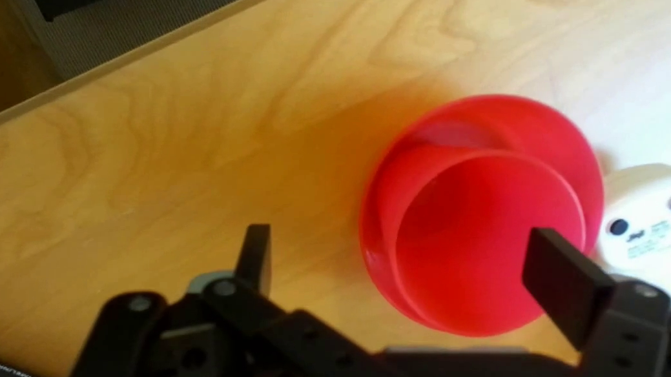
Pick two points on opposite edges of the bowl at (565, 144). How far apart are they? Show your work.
Actual size ≈ 11.4 cm
Edges: (399, 310), (562, 114)
Size in pixels = √((562 - 399)² + (310 - 114)²) = 255 px
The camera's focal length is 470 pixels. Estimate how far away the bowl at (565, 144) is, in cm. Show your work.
Distance from the camera = focal length · actual size / size in pixels = 470 · 11.4 / 255 = 21.0 cm
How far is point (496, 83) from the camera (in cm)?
25.6
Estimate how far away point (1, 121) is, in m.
0.250
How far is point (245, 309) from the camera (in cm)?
10.6
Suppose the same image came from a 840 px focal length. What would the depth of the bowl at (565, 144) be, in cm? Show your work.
Distance from the camera = focal length · actual size / size in pixels = 840 · 11.4 / 255 = 37.6 cm
